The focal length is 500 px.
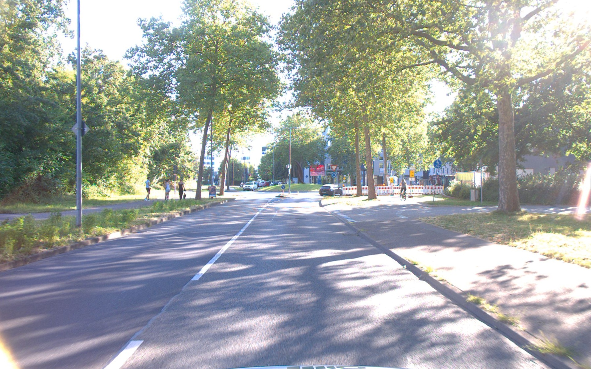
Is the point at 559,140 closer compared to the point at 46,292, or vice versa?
the point at 46,292

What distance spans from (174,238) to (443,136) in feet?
101

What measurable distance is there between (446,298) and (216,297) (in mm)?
3159

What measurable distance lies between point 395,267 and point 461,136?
2882 cm

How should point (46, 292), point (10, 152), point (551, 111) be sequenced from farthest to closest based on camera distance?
point (551, 111) → point (10, 152) → point (46, 292)

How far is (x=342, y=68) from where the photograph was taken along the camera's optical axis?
1932 centimetres

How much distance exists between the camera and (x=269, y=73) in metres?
36.3

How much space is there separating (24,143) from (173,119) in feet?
33.4

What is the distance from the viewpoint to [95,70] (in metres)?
53.8

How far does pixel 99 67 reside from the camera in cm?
5850

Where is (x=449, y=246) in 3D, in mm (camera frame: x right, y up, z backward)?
(3519, -1473, -11752)

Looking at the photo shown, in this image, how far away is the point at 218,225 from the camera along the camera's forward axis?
17551 mm

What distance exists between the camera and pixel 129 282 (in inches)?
296

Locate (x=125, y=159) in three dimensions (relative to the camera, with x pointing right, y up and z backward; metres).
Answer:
(-20.36, 2.50, -57.87)

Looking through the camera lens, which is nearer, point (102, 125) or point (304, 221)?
point (304, 221)

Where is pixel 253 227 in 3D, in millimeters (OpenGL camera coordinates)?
(-1602, -1484, -16949)

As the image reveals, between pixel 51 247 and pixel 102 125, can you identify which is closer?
pixel 51 247

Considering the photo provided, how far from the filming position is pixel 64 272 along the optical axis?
8331mm

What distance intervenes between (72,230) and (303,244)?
6.44 m

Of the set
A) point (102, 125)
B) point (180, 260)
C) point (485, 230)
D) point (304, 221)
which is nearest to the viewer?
point (180, 260)

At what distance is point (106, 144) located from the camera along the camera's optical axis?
149 feet

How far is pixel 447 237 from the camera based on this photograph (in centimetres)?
1371

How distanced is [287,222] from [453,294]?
40.4 feet
